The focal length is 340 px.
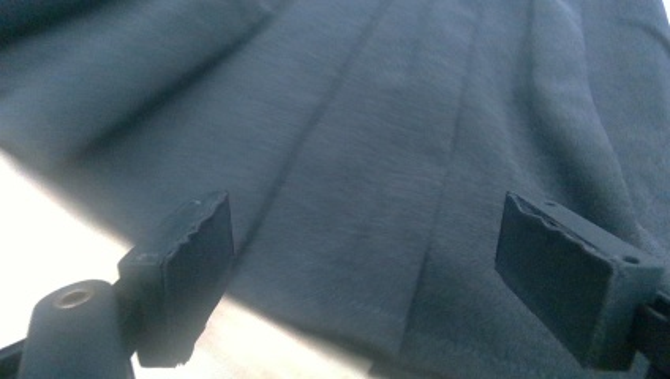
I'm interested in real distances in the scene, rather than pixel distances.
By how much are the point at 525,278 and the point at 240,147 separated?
0.146m

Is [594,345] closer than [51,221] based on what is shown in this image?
Yes

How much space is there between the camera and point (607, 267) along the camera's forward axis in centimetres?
6.2

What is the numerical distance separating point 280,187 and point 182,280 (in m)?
0.107

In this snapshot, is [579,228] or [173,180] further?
[173,180]

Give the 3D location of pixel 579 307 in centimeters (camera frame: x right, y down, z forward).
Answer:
(4.9, 2.4, 6.8)

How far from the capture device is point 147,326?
6.4cm

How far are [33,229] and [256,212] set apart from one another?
109 mm

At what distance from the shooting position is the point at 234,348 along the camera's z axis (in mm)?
134

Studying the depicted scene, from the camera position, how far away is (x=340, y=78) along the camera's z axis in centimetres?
20.8

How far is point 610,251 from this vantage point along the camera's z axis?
0.210 feet

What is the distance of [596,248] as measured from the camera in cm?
6.6

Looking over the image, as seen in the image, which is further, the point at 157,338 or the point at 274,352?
the point at 274,352

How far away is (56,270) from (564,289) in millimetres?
194

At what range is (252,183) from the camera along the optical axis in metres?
0.174

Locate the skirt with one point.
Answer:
(380, 142)

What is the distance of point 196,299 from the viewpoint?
74 millimetres

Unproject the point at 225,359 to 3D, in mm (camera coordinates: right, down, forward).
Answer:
(-44, 68, 137)
